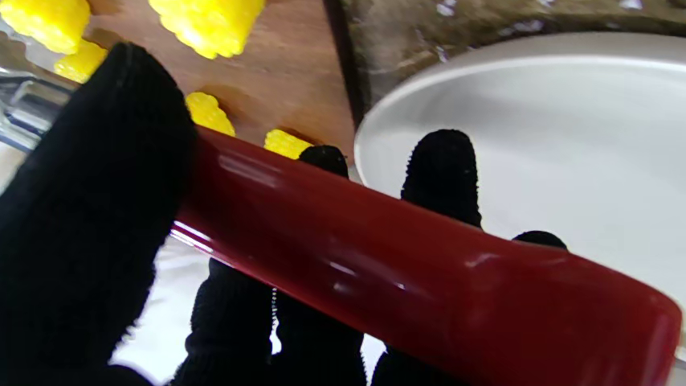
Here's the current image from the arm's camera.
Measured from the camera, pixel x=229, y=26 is 19.2 centimetres away.
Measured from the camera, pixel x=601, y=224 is 27.8 centimetres away.
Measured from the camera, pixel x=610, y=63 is 14.6 centimetres away.
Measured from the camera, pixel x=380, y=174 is 28.8 centimetres away.
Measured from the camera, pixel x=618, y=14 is 17.3 centimetres away.
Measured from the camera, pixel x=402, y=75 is 24.3 centimetres away.
